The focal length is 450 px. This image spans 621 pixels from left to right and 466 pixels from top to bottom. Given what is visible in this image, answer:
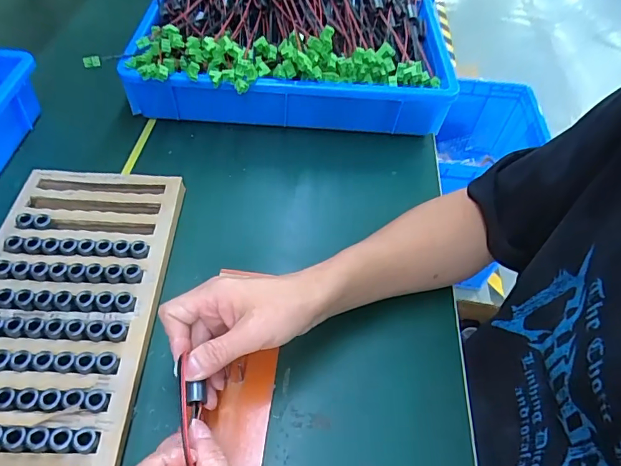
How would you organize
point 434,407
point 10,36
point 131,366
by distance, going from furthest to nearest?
1. point 10,36
2. point 434,407
3. point 131,366

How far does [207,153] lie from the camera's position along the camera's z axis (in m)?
0.572

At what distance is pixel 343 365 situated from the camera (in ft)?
1.354

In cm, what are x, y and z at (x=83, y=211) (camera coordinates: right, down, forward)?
(-24.5, -2.2, 46.6)

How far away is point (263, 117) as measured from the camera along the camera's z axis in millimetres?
607

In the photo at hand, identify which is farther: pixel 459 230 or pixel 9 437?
pixel 459 230

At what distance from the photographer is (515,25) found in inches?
101.34

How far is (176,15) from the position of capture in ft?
2.087

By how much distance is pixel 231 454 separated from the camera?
0.340 m

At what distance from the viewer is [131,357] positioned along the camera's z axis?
368mm

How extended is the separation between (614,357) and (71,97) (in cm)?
64.4

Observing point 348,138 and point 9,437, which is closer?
point 9,437

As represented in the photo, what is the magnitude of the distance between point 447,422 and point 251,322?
0.204m

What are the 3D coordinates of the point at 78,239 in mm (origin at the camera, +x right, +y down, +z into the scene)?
(-235, 7, 435)

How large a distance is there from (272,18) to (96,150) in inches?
11.95

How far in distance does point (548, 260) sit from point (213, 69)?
426 mm

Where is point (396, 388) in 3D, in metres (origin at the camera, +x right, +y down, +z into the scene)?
(0.078, 0.145, 0.409)

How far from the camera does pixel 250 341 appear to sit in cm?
33.2

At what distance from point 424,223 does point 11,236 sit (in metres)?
0.409

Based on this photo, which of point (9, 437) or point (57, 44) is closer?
point (9, 437)

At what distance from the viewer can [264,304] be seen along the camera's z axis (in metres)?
0.342

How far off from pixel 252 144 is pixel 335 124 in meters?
0.116

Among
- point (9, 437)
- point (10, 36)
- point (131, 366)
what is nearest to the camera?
point (9, 437)
